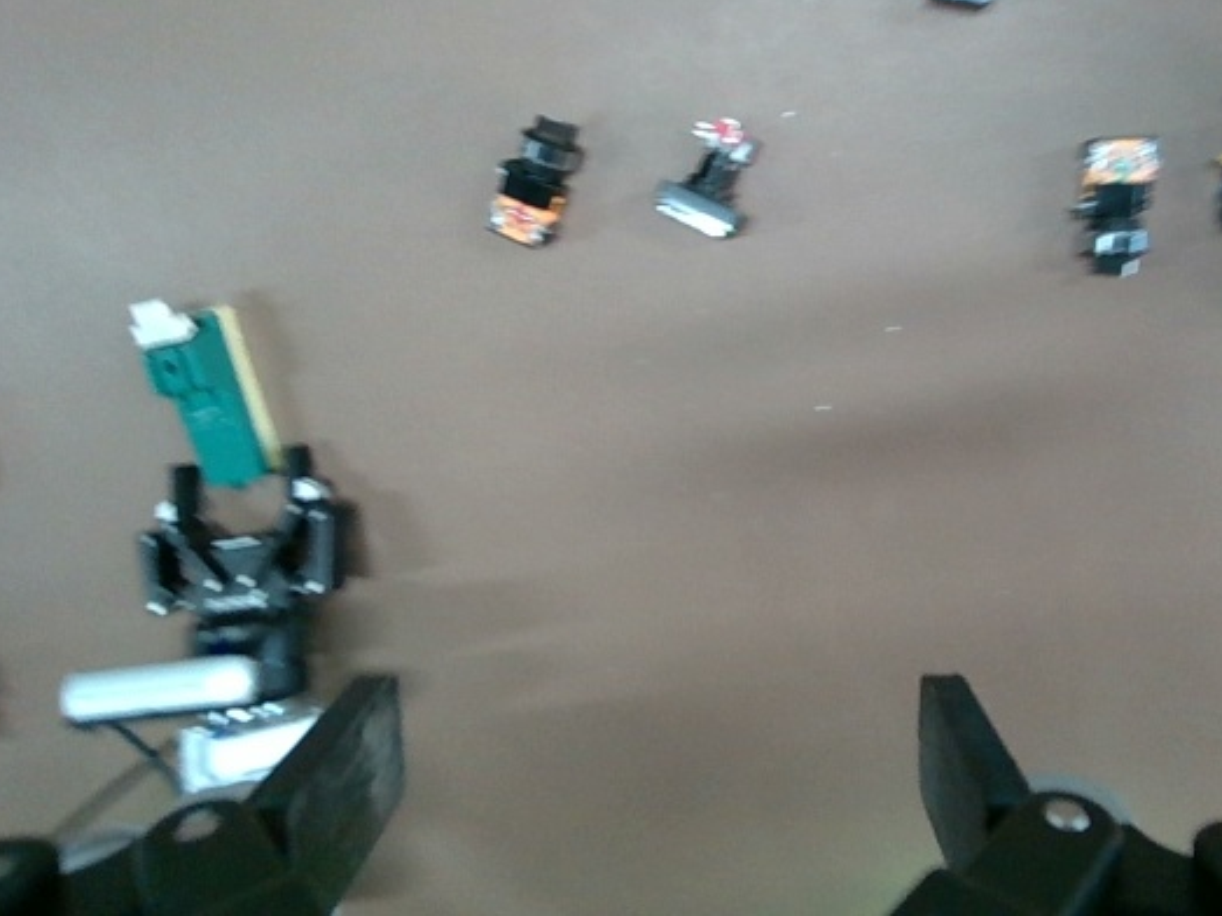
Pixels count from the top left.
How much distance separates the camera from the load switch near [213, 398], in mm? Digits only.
603
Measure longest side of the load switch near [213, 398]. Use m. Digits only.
0.126
